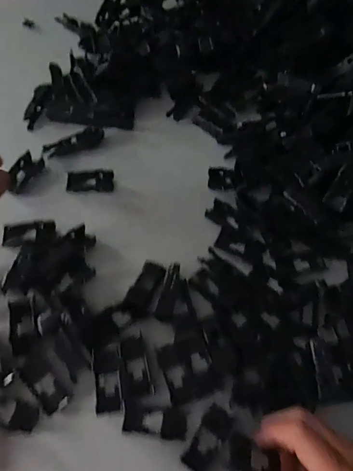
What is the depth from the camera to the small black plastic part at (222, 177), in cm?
41.2
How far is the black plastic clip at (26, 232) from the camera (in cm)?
36.6
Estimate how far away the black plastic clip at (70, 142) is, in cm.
42.9
